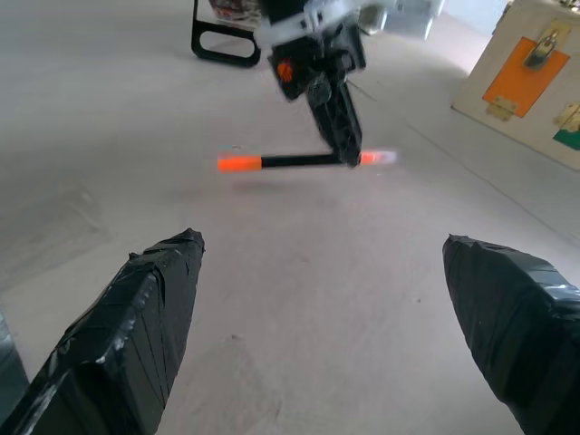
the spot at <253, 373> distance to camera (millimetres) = 193
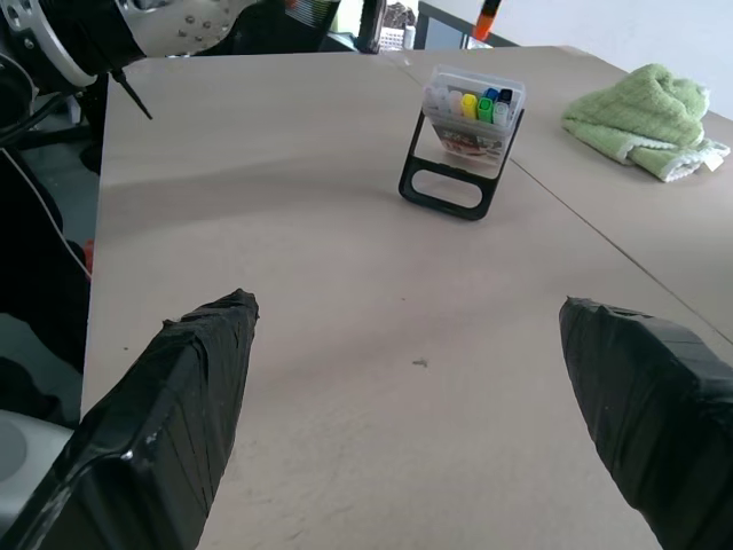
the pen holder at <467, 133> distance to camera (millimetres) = 353
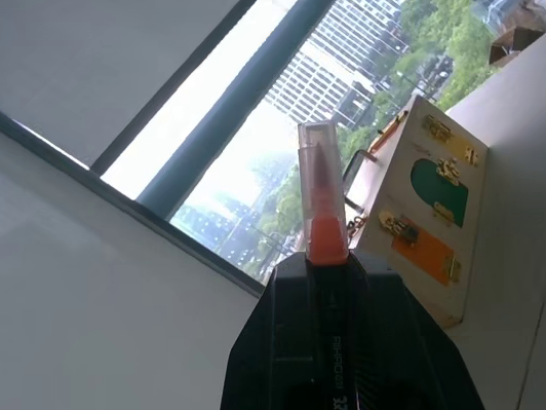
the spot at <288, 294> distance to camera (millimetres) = 73
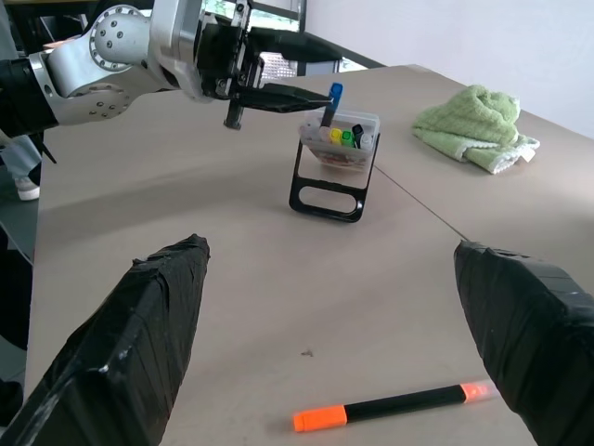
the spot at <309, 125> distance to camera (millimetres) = 347
